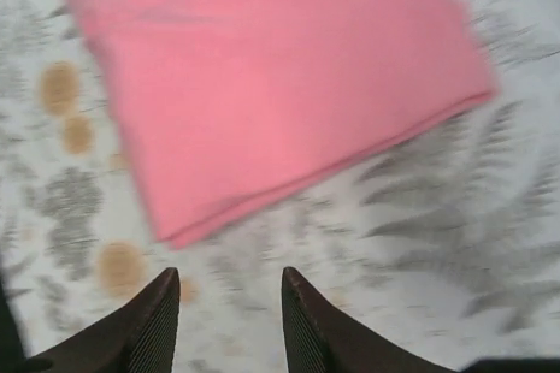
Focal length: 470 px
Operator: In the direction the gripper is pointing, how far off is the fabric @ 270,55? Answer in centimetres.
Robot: 15.4 centimetres
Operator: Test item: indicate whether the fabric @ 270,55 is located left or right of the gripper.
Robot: right
